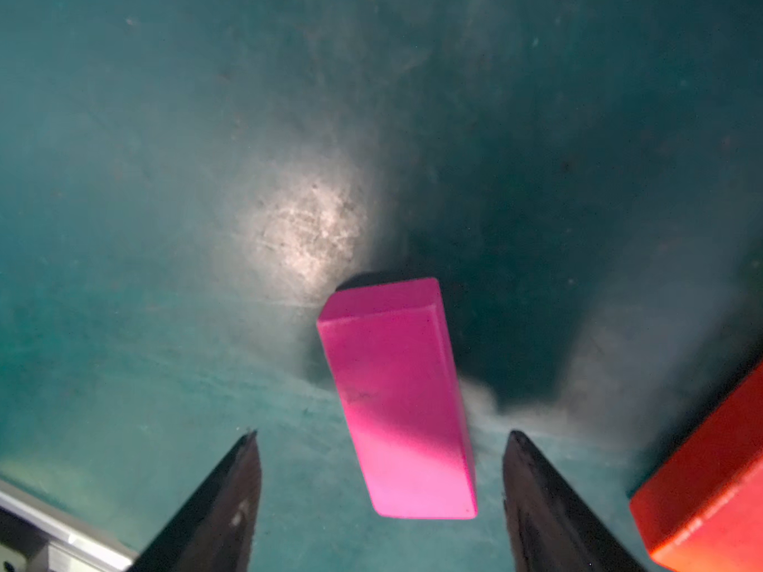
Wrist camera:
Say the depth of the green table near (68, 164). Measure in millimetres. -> 106 mm.
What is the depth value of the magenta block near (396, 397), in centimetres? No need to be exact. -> 9 cm.
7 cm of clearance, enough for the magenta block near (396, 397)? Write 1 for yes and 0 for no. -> 1
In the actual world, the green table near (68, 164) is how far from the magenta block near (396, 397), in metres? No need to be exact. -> 0.11 m.
